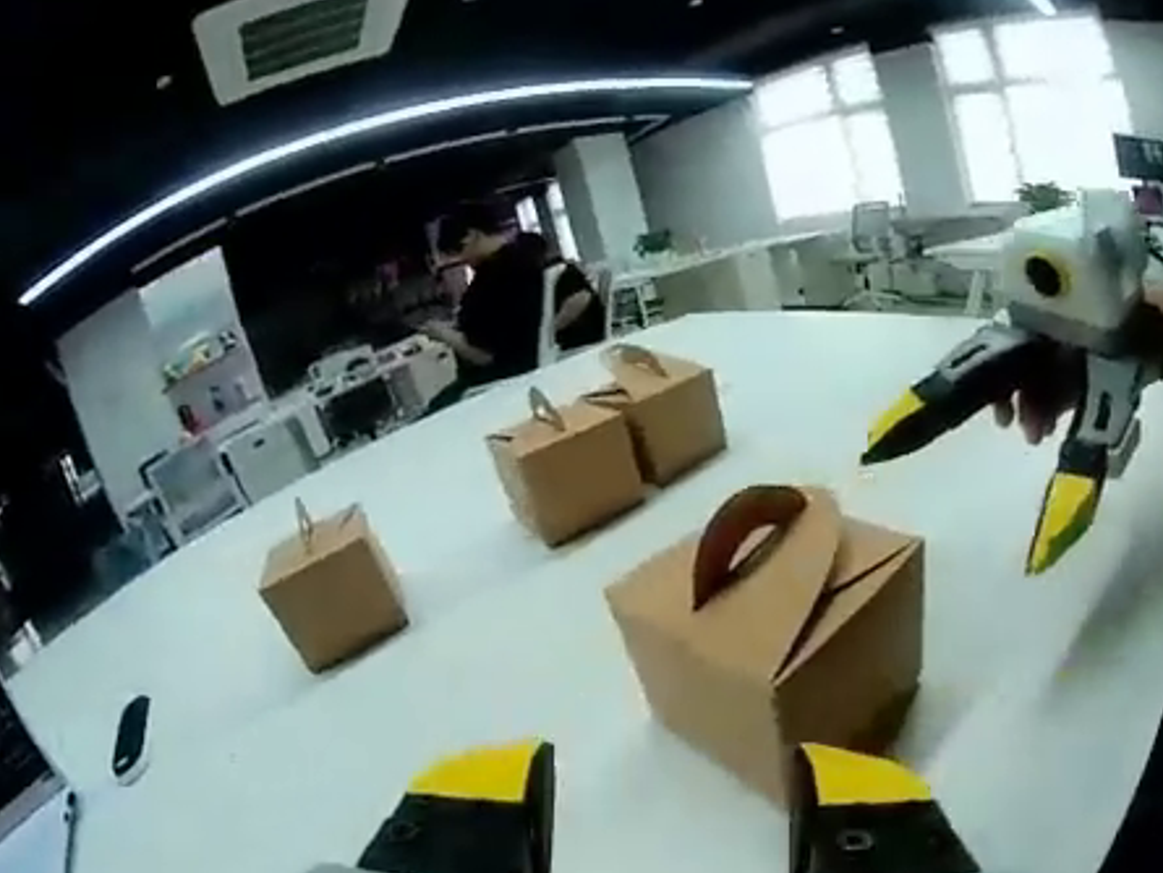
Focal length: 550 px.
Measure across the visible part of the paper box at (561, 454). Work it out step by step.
True span ≈ 13.0 cm
Edges: (530, 391), (597, 524)
Apparent span = √((597 - 530)² + (524 - 391)²) = 149 px
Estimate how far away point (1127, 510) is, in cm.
28.5
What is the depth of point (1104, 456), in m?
0.189
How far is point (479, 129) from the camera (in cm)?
423.5
